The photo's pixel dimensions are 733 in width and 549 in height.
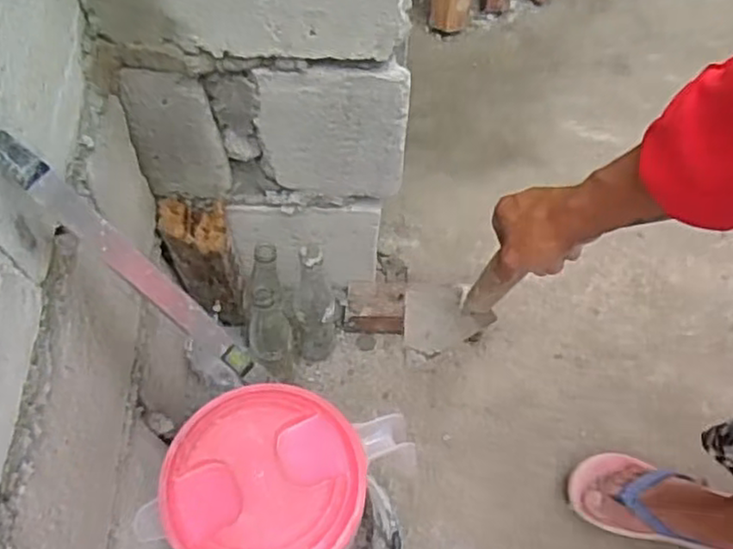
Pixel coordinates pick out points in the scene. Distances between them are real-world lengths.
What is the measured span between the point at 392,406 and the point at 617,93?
782mm

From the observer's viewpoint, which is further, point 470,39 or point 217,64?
point 470,39

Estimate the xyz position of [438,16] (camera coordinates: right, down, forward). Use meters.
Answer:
(0.146, -0.519, 1.419)

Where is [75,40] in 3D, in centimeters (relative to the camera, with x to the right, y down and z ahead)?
(-26.3, -21.0, 63.8)

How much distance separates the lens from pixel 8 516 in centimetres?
45.1

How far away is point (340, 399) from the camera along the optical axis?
3.236 ft

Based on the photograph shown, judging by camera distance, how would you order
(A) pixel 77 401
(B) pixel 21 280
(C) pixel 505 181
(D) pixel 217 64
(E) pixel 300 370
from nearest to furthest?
(B) pixel 21 280, (A) pixel 77 401, (D) pixel 217 64, (E) pixel 300 370, (C) pixel 505 181

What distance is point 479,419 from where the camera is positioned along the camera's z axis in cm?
96.9

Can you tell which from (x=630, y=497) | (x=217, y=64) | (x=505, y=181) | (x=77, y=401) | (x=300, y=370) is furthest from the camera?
(x=505, y=181)

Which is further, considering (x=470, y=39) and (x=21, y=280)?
(x=470, y=39)

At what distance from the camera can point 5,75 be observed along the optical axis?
503 mm

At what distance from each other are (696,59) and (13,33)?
1289mm

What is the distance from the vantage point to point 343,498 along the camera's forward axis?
20.93 inches

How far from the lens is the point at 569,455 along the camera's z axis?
941 millimetres

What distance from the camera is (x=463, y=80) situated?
1329 mm

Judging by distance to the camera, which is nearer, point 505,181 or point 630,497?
point 630,497

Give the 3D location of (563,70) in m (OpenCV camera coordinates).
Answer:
(0.385, -0.398, 1.366)

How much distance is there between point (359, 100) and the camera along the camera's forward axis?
728mm

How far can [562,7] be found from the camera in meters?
1.45

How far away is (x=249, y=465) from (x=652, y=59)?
1221 millimetres

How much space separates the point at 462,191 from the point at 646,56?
1.719ft

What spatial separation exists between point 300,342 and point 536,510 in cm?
39.8

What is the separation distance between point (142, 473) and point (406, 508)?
13.76 inches
